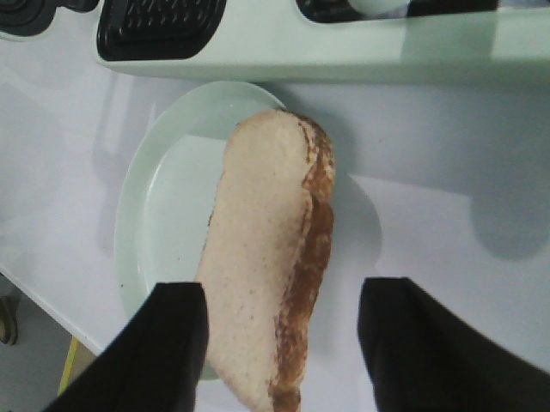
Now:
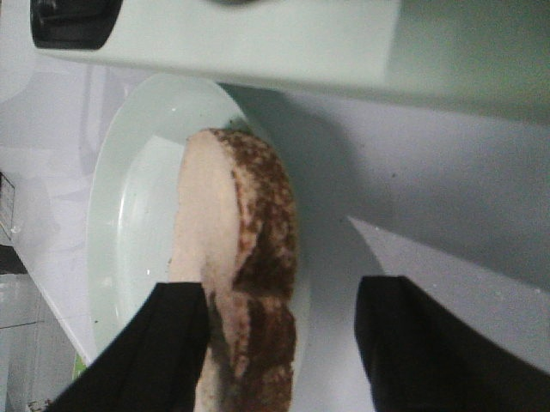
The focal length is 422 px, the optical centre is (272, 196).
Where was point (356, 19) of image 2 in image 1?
[385, 36]
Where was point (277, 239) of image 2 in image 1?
[325, 160]
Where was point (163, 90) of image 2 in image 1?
[208, 97]
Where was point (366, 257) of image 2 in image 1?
[362, 195]
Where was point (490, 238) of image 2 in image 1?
[437, 169]
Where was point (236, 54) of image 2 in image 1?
[310, 55]
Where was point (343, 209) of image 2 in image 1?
[346, 168]
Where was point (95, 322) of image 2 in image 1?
[121, 286]
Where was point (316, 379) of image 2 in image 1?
[326, 282]
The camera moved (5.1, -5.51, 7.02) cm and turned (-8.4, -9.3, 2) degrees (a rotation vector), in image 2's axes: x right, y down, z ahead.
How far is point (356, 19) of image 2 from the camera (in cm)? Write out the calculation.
Same point in image 1: (385, 36)
Lens distortion: small
With the camera's turn undone = (385, 36) rotated by (8.4, 9.3, -2) degrees = (467, -58)
Disparity in x = 467 - 356 = 111 px
Pixels from centre = 467 - 272 = 195 px
Depth = (focal length * move right - pixels from centre * move ahead) / disparity = (422 * 5.1 - 195 * 7.02) / 111 = (2152.2 - 1368.9) / 111 = 783.3 / 111 = 7.1 cm
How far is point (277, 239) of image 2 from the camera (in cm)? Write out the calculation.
Same point in image 1: (325, 160)
Lens distortion: small
With the camera's turn undone = (325, 160) rotated by (8.4, 9.3, -2) degrees = (397, 91)
Disparity in y = 91 - 239 = -148 px
Pixels from centre = 91 - 196 = -105 px
Depth = (focal length * move down - pixels from centre * move ahead) / disparity = (422 * (-5.51) - (-105) * 7.02) / (-148) = (-2325.22 - (-737.1)) / (-148) = -1588.12 / (-148) = 10.7 cm
